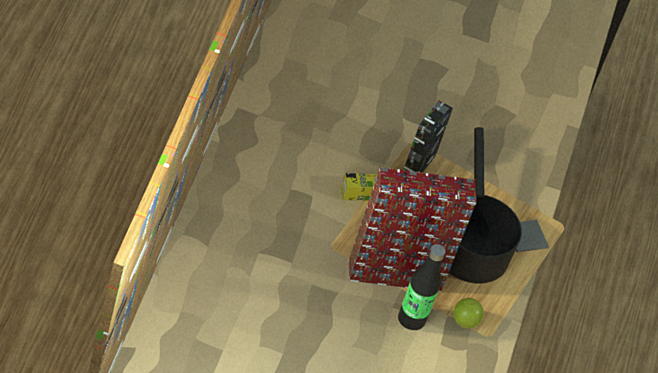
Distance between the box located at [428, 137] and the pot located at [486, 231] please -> 0.24 m
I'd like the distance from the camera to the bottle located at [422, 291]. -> 5.26 m
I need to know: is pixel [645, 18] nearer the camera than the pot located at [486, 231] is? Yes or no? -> no
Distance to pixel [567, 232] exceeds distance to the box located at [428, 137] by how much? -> 1.38 m
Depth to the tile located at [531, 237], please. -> 5.58 m
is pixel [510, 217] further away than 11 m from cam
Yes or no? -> no
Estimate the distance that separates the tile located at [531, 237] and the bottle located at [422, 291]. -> 0.42 m
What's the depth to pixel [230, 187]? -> 5.51 m
